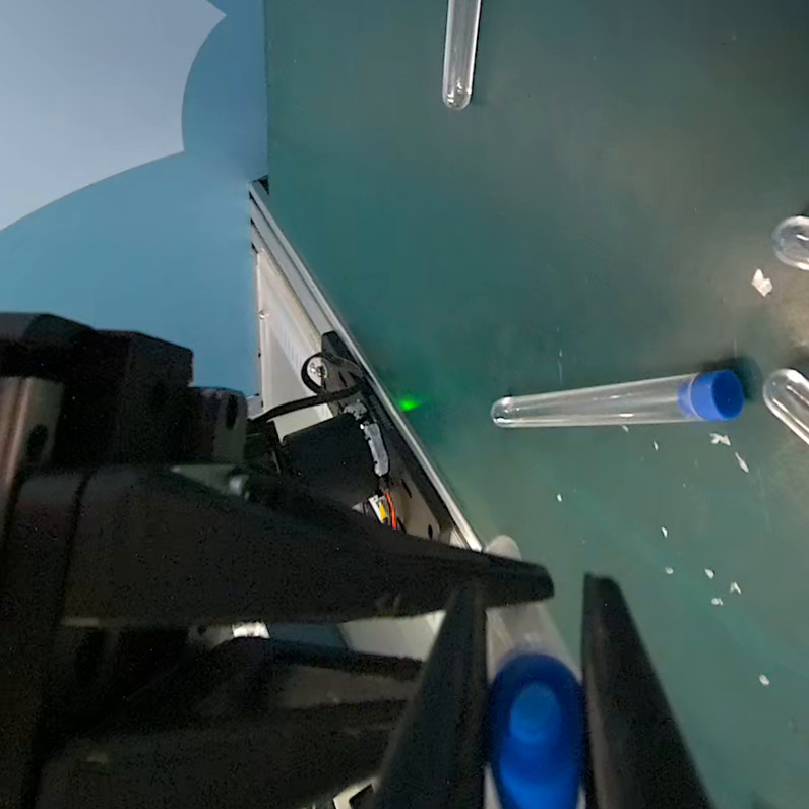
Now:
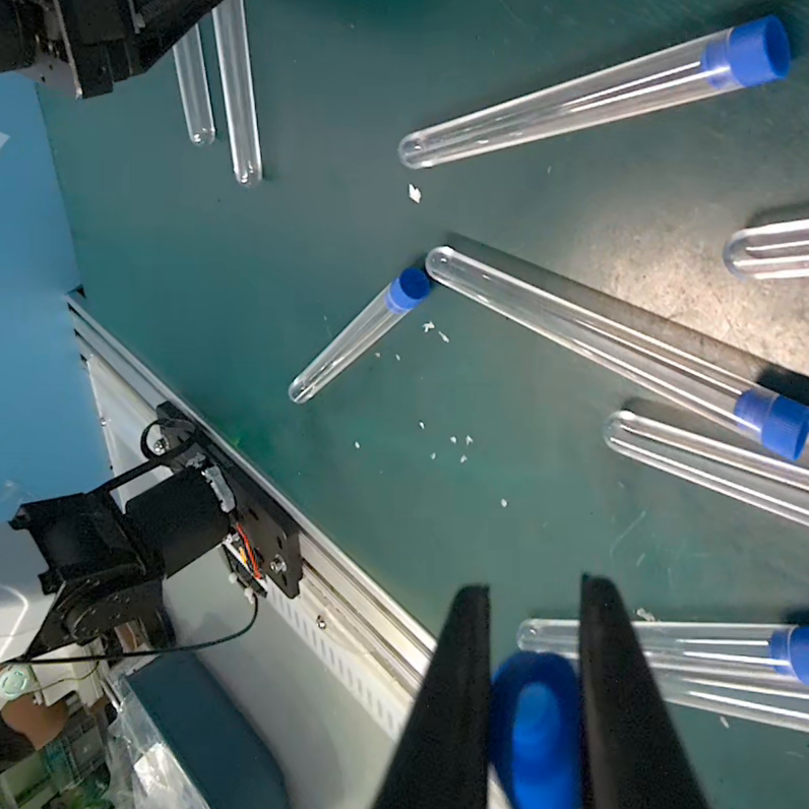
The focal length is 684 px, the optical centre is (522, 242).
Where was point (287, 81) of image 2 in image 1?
[599, 73]
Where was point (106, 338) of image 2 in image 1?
[282, 242]
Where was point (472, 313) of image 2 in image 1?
[804, 463]
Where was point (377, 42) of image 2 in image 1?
[778, 73]
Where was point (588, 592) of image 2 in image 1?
on the gripper
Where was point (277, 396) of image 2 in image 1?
[468, 393]
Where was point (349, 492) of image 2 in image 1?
[530, 533]
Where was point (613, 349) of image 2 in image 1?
out of view
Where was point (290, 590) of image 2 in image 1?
hidden
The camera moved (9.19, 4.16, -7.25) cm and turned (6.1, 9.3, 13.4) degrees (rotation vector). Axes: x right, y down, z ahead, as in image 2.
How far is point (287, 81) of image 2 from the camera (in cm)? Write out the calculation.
In image 1: (599, 73)
Lens distortion: small, but non-square pixels can throw off triangulation
Estimated depth ≈ 33.8 cm
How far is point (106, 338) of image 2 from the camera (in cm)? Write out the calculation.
In image 1: (282, 242)
Lens distortion: small
With the camera's turn undone = (282, 242) rotated by (-6.1, -9.3, -13.4) degrees = (162, 392)
Parallax in x = 162 − 106 = 56 px
Pixels from centre = 162 − 522 = -360 px
Depth = (focal length × move right − pixels from centre × move ahead) / parallax = (684 × 9.19 − (-360) × (-7.25)) / 56 = (6285.96 − 2610) / 56 = 3675.96 / 56 = 65.6 cm
